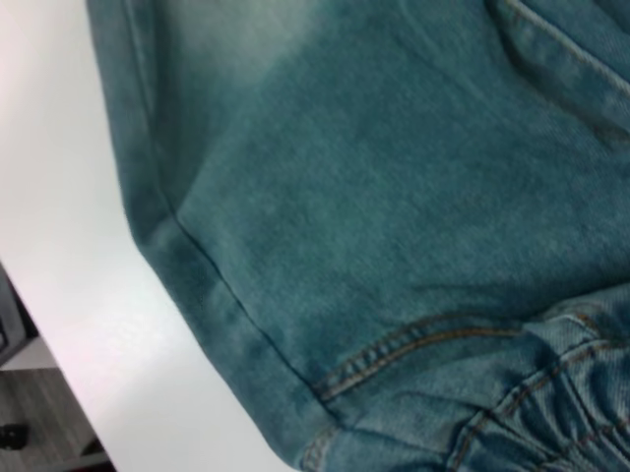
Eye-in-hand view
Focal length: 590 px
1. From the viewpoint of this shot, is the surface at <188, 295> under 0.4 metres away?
Yes
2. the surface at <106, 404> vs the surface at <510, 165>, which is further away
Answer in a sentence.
That would be the surface at <106, 404>.
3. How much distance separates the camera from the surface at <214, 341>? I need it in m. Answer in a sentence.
Its depth is about 0.276 metres.
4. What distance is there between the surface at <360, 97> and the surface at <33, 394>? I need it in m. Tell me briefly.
~1.447 metres
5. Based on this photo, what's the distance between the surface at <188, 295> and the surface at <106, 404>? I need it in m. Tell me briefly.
0.077 metres
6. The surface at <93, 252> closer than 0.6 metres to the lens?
Yes
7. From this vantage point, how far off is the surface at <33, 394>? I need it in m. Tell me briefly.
Depth: 1.443 metres.
